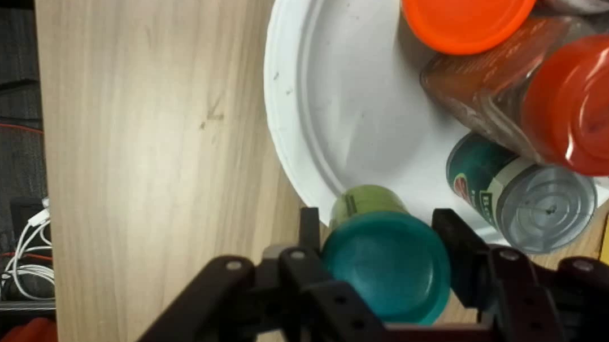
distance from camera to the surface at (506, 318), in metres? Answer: Around 0.09 m.
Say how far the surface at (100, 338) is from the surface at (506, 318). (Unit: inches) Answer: Around 10 in.
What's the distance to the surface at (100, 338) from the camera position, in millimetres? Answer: Around 271 mm.
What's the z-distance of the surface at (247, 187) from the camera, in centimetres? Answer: Around 24 cm.
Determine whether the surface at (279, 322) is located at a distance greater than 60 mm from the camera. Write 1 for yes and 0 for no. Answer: 1
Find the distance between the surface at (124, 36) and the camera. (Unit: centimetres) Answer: Around 21 cm.
